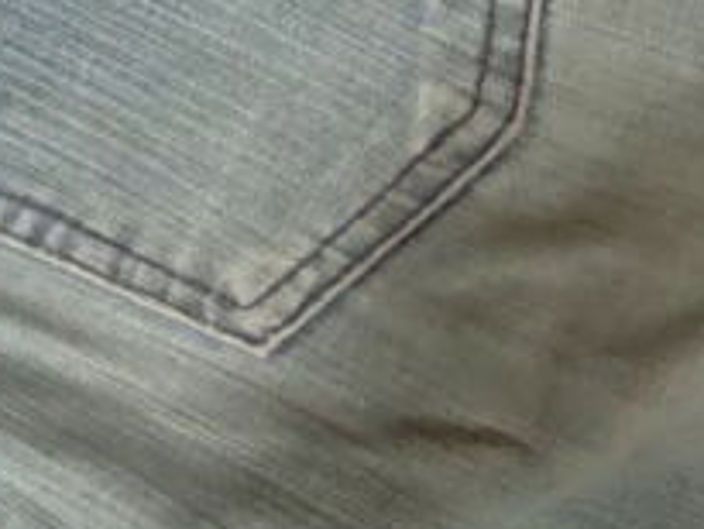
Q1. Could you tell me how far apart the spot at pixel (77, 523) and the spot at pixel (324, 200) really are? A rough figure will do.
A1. 91 mm.

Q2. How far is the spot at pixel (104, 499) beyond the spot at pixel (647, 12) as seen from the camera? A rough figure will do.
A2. 40 mm.

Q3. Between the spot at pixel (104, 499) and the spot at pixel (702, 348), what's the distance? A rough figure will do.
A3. 126 mm.

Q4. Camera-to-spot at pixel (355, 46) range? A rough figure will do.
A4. 206 mm.

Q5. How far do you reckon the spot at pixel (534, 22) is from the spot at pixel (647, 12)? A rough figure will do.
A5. 19 mm.

